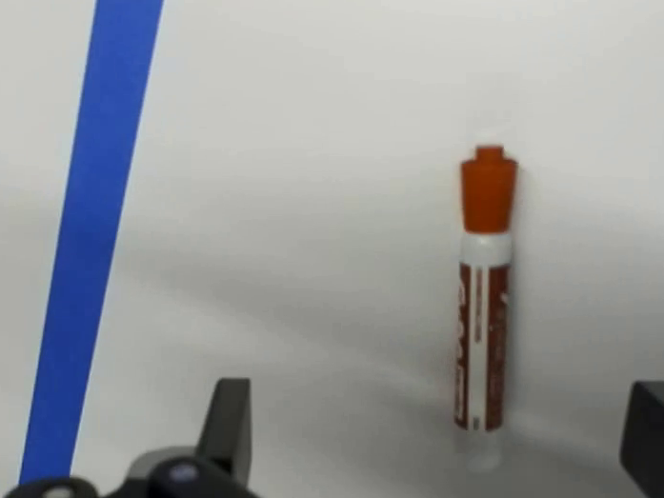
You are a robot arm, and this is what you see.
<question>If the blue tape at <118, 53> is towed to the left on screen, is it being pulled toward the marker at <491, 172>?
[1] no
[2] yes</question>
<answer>1</answer>
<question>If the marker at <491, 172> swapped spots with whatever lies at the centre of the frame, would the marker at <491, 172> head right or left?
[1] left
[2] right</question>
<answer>1</answer>
